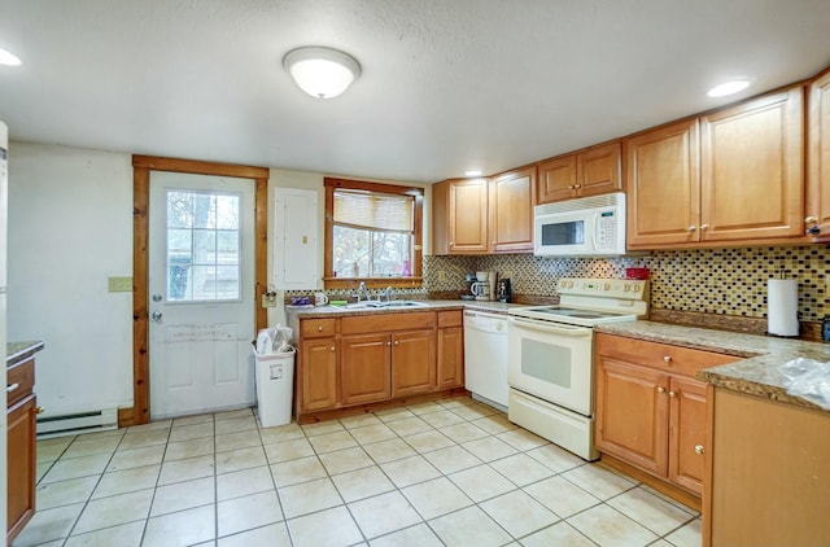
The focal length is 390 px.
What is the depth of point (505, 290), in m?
3.883
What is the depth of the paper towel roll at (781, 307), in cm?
201.4
